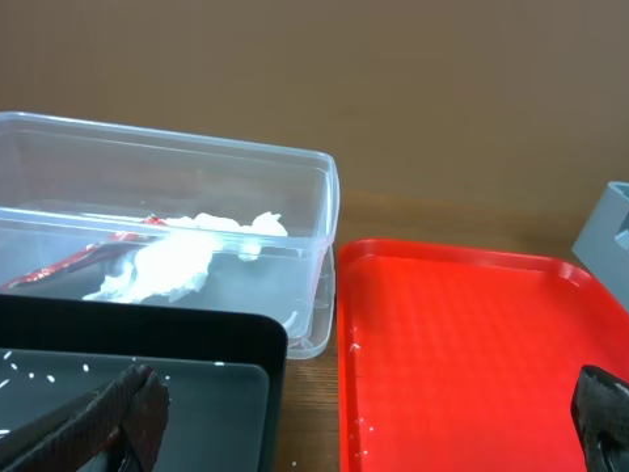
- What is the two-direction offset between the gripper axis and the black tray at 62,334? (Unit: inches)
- left by 8.2 inches; down by 4.5 inches
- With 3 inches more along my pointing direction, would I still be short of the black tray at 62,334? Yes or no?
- yes
